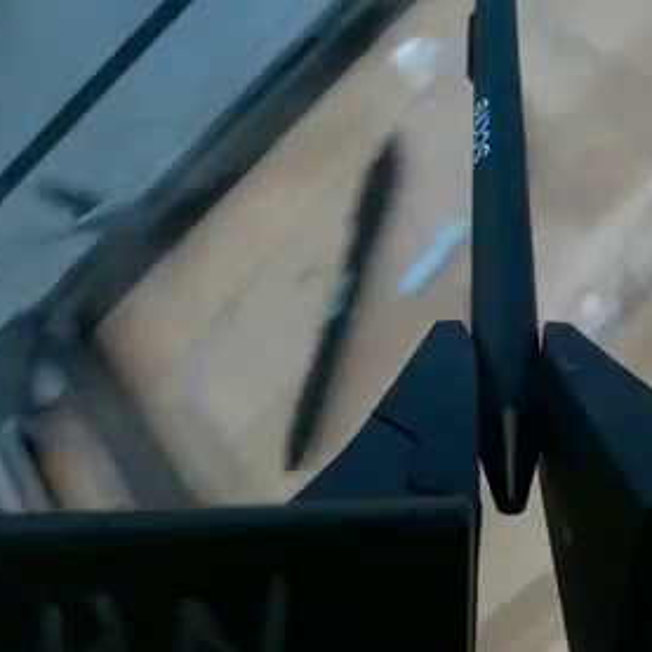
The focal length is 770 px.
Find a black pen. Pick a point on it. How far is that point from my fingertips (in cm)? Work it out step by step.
Where the fingertips would meet: at (512, 376), depth ~ 11.0 cm
Black pen: at (380, 180), depth ~ 34.2 cm
Ahead = object depth - fingertip depth = 34.2 - 11.0 = 23.2 cm
Right of the fingertips ~ -3.8 cm
Down from the fingertips ~ -4.7 cm
Total distance = sqrt(ahead**2 + right**2 + down**2) = sqrt(23.2**2 + (-3.8)**2 + (-4.7)**2) = 24.0 cm
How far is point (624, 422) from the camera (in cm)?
7.5
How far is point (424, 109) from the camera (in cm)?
34.7
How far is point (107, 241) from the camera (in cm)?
35.3
